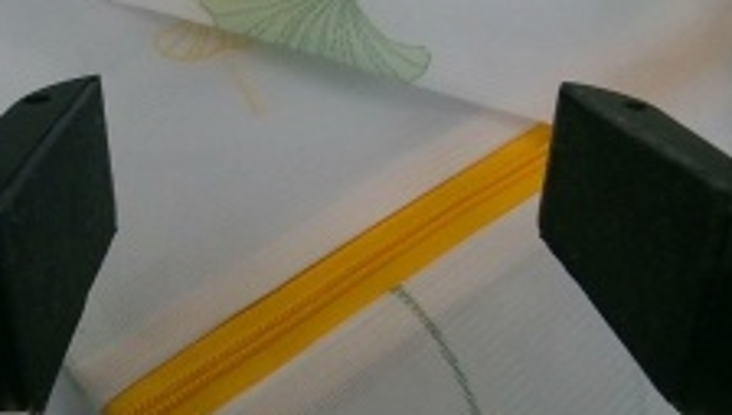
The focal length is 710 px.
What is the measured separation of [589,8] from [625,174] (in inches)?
3.96

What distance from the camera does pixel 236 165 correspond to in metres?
0.148

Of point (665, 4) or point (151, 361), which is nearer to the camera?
point (151, 361)

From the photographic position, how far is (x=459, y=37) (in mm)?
172

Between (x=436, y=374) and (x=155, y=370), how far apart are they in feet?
0.166

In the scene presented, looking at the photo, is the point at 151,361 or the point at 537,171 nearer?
the point at 151,361

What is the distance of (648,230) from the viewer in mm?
91

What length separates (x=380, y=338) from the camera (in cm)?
13.6

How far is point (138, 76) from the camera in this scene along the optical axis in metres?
0.154

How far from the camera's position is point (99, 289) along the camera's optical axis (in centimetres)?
13.1

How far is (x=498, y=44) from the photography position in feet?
0.567

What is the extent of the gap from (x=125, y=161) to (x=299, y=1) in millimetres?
60

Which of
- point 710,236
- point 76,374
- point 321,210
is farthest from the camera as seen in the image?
point 321,210

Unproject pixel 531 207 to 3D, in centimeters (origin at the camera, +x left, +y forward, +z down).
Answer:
(-3.4, 15.5, 0.0)

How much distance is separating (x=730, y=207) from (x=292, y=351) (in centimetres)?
7.8

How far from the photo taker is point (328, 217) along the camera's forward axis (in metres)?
0.146

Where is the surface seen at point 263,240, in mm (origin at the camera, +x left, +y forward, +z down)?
(21, 141, 6)

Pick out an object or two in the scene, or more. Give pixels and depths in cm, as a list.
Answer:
- zipper (325, 285): 13.9 cm
